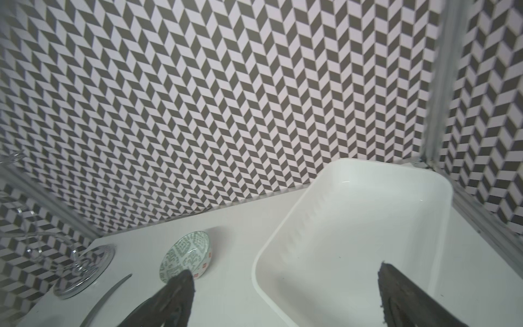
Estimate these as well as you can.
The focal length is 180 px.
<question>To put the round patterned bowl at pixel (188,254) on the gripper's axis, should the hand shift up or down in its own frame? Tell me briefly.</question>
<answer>The gripper should go down.</answer>
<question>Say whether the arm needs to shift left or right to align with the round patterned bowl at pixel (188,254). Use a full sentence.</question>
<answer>The lateral correction needed for the round patterned bowl is to the left.</answer>
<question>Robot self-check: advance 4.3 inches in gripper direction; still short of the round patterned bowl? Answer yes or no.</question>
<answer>yes</answer>
